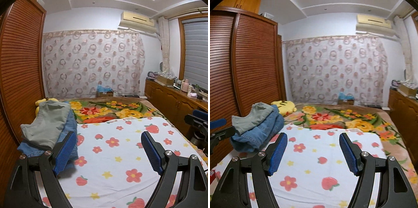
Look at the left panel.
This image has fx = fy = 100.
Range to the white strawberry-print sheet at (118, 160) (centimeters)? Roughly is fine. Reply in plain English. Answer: In this image, the depth of the white strawberry-print sheet at (118, 160) is roughly 28 centimeters.
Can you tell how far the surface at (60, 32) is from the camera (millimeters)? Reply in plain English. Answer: Along the camera's viewing axis, the surface at (60, 32) is 1527 millimeters out.
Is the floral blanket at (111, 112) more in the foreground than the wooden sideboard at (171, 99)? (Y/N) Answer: Y
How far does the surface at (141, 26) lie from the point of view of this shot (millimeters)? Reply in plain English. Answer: The surface at (141, 26) is at a depth of 1512 millimeters.
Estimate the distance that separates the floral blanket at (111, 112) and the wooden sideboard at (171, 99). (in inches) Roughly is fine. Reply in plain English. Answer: As the crow flies, the floral blanket at (111, 112) to the wooden sideboard at (171, 99) is 44 inches.
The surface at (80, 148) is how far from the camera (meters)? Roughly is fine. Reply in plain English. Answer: Relative to the camera, the surface at (80, 148) sits at a depth of 0.33 meters.
